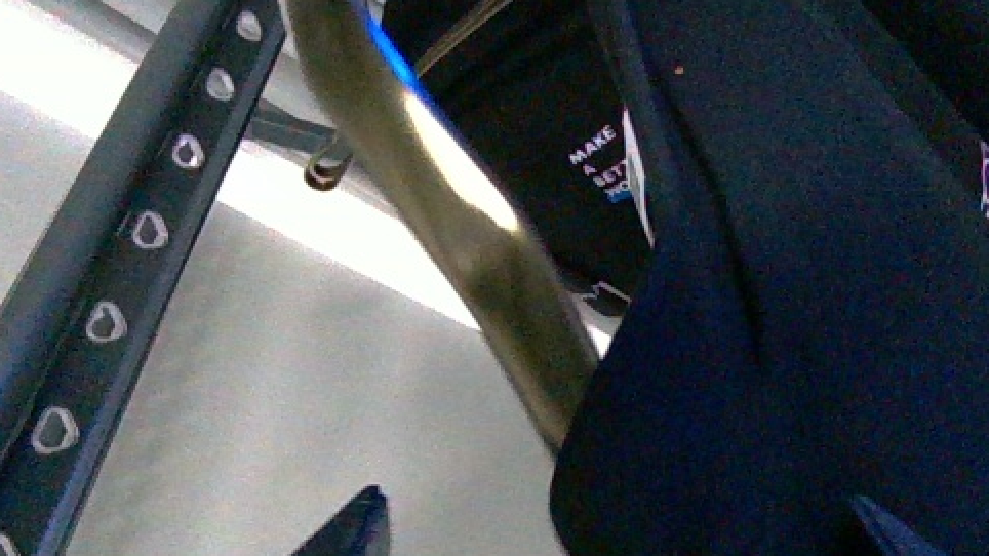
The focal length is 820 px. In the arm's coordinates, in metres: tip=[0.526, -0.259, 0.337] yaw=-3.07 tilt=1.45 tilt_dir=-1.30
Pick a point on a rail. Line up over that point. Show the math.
Rail: pixel (60, 415)
Where the gripper would land: (611, 510)
Gap right in the image: about -0.268 m
Gap up in the image: about 0.184 m
Image right, in the arm's axes = (cos(yaw), sin(yaw)) = (cos(-3.07), sin(-3.07)) = (-0.997, -0.072)
Image up, in the arm's axes = (-sin(yaw), cos(yaw)) = (0.072, -0.997)
Move = gap right * image right + gap up * image up = -0.268 * (-0.997, -0.072) + 0.184 * (0.072, -0.997) = (0.280, -0.164) m
Target = tip + move = (0.526, -0.259) + (0.280, -0.164) = (0.806, -0.423) m
Length of the move = sqrt(0.280^2 + (-0.164)^2) = 0.324 m
Lined up before the move (within 0.02 m)? 0.324 >= 0.02, so no
